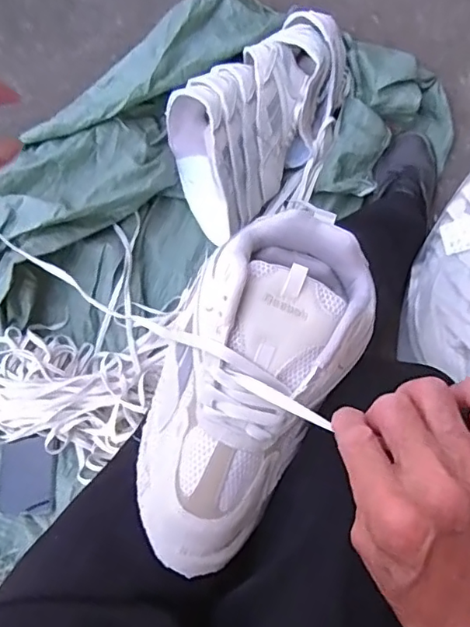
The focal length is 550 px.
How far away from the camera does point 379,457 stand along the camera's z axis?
26.9 cm

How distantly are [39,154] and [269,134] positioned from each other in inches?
14.34

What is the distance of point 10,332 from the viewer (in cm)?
78.7

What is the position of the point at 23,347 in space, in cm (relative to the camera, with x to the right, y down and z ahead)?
(-29.6, 4.7, 79.2)

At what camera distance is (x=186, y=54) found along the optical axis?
2.757 feet

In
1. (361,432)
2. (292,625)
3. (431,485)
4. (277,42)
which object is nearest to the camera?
(431,485)

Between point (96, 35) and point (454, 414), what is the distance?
0.955 m

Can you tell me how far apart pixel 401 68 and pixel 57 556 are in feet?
2.628

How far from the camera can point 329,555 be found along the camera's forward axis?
343 millimetres

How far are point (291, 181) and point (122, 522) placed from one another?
0.614 metres

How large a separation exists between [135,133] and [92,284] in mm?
258

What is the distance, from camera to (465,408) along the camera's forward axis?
0.913 feet

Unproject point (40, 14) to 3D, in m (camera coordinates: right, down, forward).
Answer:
(-0.349, -0.538, 0.998)

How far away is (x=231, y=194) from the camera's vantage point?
2.598 feet

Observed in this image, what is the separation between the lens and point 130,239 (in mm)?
842

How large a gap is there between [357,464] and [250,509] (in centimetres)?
13.3

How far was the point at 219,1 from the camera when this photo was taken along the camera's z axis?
0.863 m

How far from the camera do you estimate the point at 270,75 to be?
78.5 cm

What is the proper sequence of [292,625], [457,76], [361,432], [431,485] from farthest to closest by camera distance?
[457,76] > [292,625] > [361,432] > [431,485]

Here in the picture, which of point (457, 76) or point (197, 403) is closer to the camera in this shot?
point (197, 403)

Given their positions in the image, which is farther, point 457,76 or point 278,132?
point 457,76

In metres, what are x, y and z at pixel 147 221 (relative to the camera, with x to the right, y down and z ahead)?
(-0.135, -0.142, 0.859)

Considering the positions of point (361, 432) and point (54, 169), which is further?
point (54, 169)
